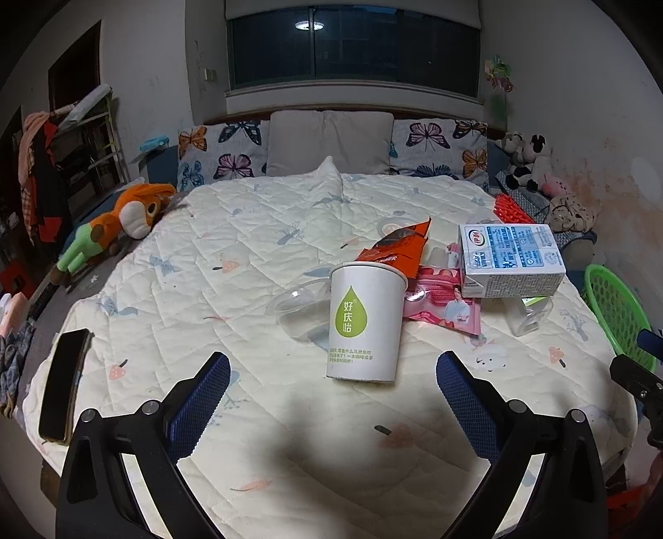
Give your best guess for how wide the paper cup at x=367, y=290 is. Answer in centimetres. 5.3
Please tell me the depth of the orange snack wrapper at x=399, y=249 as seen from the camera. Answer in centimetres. 23.5
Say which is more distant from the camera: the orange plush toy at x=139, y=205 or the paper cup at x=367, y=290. orange plush toy
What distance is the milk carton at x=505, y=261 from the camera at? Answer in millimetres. 187
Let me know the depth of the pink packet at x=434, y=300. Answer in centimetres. 22.7
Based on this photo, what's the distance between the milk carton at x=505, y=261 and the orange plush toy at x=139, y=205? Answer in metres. 0.576
